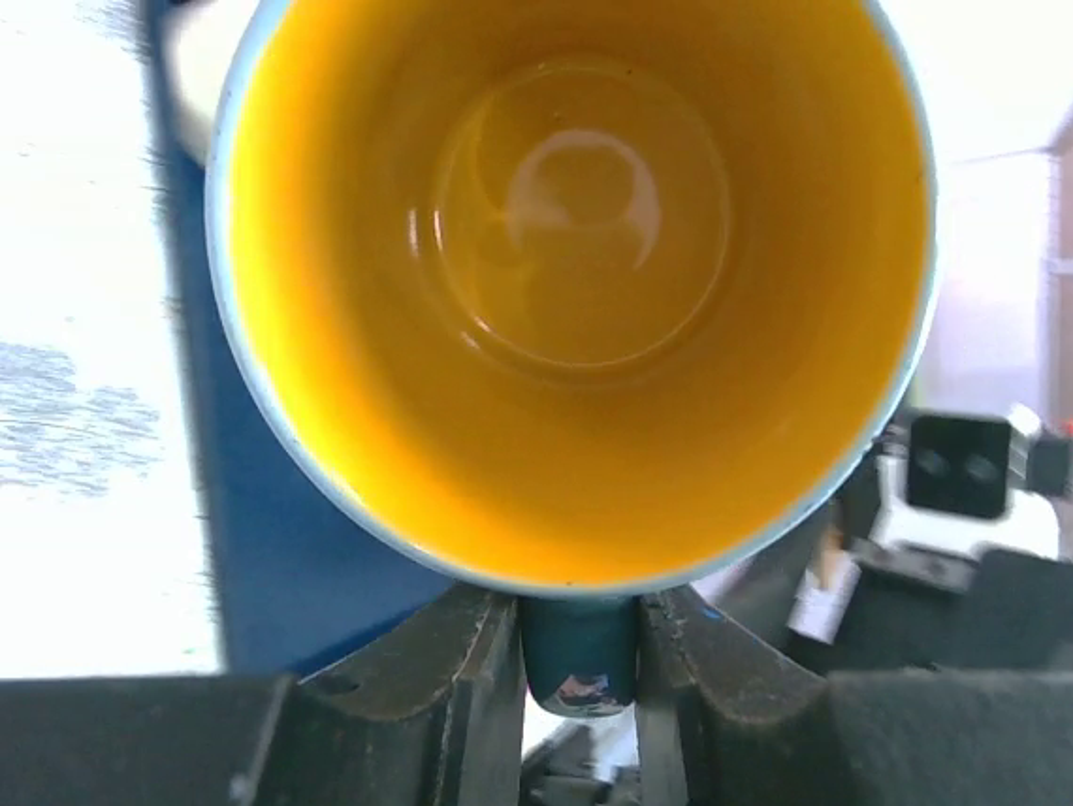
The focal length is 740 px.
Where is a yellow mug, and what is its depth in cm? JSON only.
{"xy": [575, 272], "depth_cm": 14.1}
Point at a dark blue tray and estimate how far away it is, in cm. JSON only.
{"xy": [311, 588], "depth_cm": 42.4}
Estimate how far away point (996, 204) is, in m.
0.664
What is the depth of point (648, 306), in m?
0.143
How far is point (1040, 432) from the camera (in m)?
0.270
